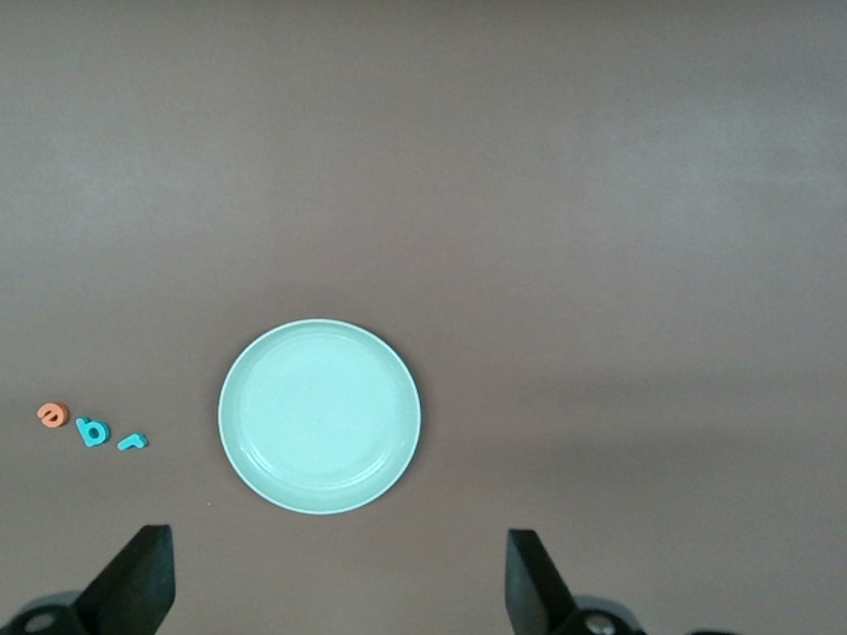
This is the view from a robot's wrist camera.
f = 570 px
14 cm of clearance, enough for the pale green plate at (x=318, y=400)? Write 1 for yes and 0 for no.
0
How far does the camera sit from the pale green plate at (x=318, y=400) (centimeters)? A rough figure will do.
57
